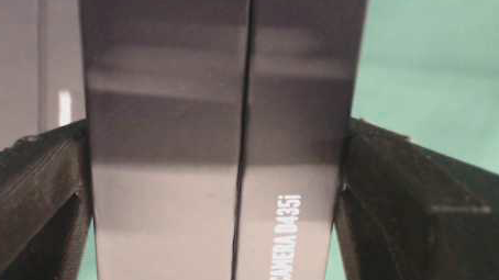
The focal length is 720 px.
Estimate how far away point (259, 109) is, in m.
0.124
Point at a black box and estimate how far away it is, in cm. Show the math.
Location: (226, 49)
Edges: (85, 83), (354, 83)
Span in pixels = 354 − 85 = 269 px
Physical span ≈ 4.6 cm
Distance = focal length × physical span / span in pixels = 720 × 4.6 / 269 = 12.3 cm
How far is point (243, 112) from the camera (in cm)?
12.4
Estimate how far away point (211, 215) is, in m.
0.140
